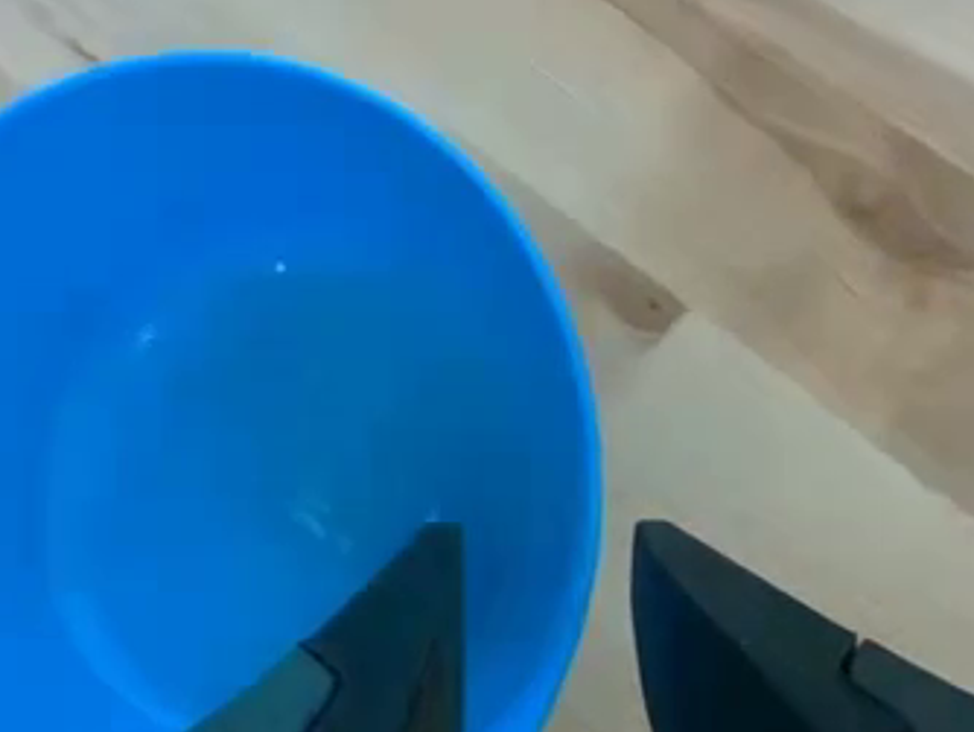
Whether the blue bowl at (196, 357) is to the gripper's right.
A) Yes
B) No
B) No
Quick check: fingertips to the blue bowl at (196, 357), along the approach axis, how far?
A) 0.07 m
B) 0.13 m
A) 0.07 m
